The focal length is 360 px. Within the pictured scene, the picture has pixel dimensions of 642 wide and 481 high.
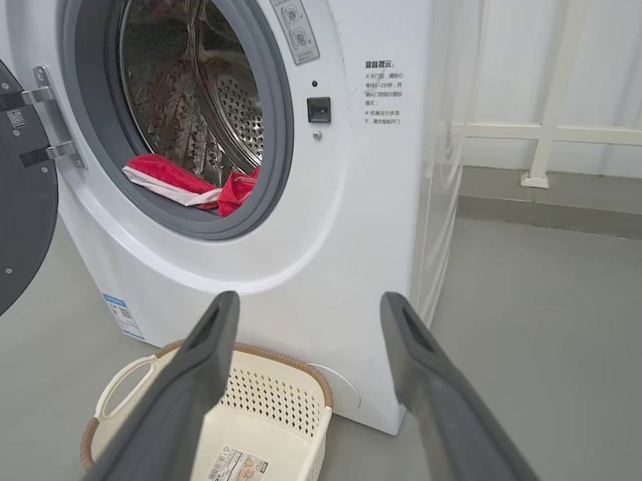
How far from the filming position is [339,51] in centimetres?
27.7

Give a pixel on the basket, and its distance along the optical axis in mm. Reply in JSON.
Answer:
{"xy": [277, 404], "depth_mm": 519}

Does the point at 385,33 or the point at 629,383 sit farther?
the point at 629,383

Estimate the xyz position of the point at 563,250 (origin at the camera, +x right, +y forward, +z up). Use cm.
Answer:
(55.1, 84.2, -2.4)

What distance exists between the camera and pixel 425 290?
43.0cm

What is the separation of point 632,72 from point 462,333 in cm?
76.3

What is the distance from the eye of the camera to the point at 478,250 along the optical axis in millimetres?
867

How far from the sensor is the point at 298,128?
1.086 ft

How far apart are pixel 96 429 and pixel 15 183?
33.0 cm

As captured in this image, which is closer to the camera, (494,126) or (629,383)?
(629,383)

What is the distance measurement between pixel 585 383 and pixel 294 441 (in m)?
0.451

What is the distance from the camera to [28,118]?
423 mm

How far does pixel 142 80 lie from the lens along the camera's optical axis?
51.4cm

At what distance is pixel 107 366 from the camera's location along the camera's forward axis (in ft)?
2.143

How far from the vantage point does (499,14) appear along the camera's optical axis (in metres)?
0.880

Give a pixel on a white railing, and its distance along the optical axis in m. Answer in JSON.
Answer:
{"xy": [560, 131], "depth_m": 0.918}

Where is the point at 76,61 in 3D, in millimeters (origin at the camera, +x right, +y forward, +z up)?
(-297, 404, 218)

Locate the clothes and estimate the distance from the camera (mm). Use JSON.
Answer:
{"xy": [175, 183], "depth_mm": 509}

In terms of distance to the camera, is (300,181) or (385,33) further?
(300,181)

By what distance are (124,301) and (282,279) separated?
0.378m
